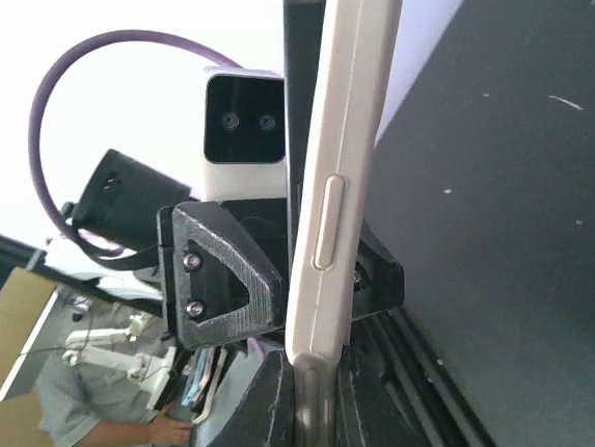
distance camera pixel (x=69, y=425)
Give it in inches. 48.9 in
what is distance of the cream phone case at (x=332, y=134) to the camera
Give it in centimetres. 7.6 cm
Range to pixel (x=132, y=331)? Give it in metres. 1.242 m
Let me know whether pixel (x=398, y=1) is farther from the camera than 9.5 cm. no
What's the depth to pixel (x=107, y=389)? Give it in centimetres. 128.9 cm
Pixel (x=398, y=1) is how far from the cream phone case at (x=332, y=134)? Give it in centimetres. 2.6 cm
